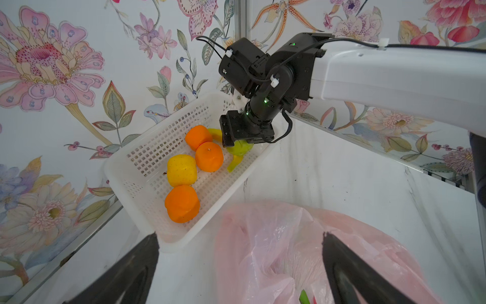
Q: Which sideways direction is toward the white perforated basket at (157, 142) for the gripper, left or right?
A: left
Q: Are the parallel jaws to the left of the yellow round fruit at (181, 170)? True or false?
A: false
Q: Hey, are your fingertips off to the right of the banana? True or false?
A: true
Q: Taking the green fruit at (241, 150) as the fixed target, in which direction, right or left, must the white perforated basket at (157, 142) travel within the frame?
A: right
